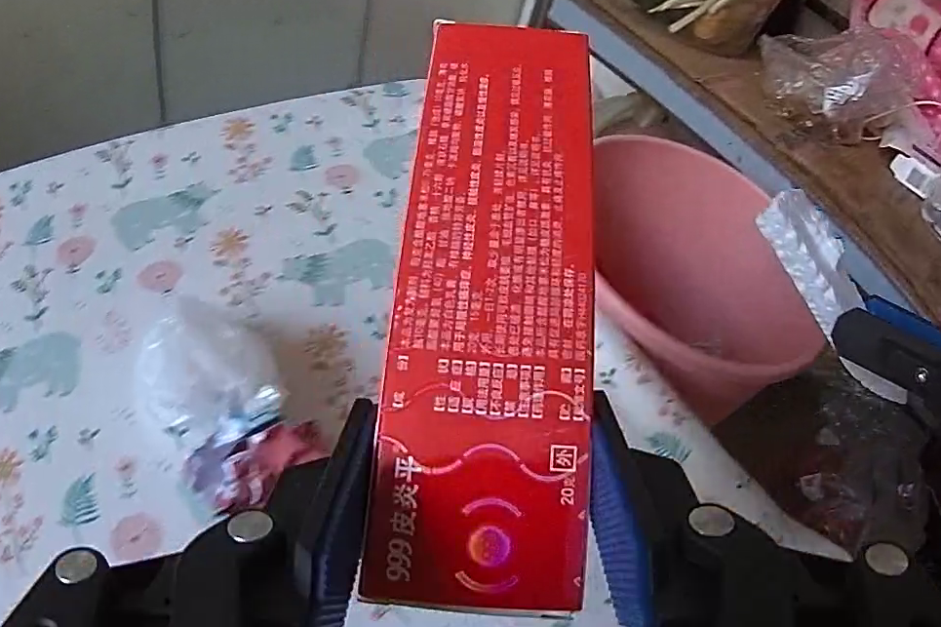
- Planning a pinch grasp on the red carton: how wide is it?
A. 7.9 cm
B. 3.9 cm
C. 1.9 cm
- B
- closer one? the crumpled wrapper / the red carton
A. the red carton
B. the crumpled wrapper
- A
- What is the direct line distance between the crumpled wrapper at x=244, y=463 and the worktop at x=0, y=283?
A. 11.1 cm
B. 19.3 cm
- B
